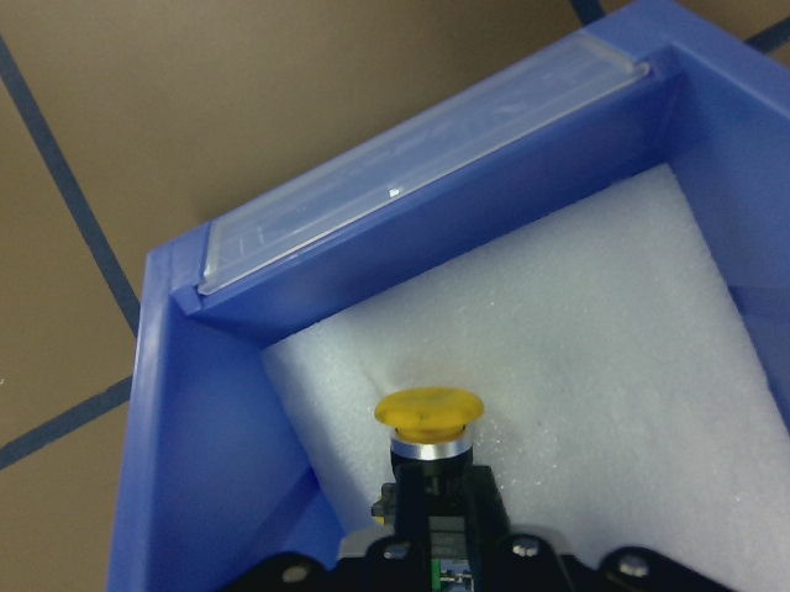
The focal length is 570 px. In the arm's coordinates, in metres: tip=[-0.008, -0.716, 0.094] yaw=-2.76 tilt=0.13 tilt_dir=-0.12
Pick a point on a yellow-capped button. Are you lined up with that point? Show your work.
Yellow-capped button: at (432, 413)
Spot straight below the gripper: (443, 498)
Offset right in the picture ≈ -0.004 m
Offset up in the picture ≈ 0.018 m
Picture right, in the arm's axes = (cos(yaw), sin(yaw)) = (cos(-2.76), sin(-2.76)) = (-0.928, -0.372)
Picture up, in the arm's axes = (-sin(yaw), cos(yaw)) = (0.372, -0.928)
Move = offset right × picture right + offset up × picture up = -0.004 × (-0.928, -0.372) + 0.018 × (0.372, -0.928) = (0.010, -0.015) m
Target = tip + move = (-0.008, -0.716) + (0.010, -0.015) = (0.002, -0.731) m
Length of the move = √(0.010² + (-0.015)²) = 0.018 m
Lined up (within 0.02 m)? 0.018 < 0.02, so yes
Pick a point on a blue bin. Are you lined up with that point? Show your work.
Blue bin: at (648, 86)
Spot straight below the gripper: (443, 498)
Offset right in the picture ≈ 0.063 m
Offset up in the picture ≈ 0.122 m
Picture right, in the arm's axes = (cos(yaw), sin(yaw)) = (cos(-2.76), sin(-2.76)) = (-0.928, -0.372)
Picture up, in the arm's axes = (-sin(yaw), cos(yaw)) = (0.372, -0.928)
Move = offset right × picture right + offset up × picture up = 0.063 × (-0.928, -0.372) + 0.122 × (0.372, -0.928) = (-0.013, -0.137) m
Target = tip + move = (-0.008, -0.716) + (-0.013, -0.137) = (-0.021, -0.853) m
Length of the move = √((-0.013)² + (-0.137)²) = 0.138 m
Lined up (within 0.02 m)? 0.138 ≥ 0.02, so no
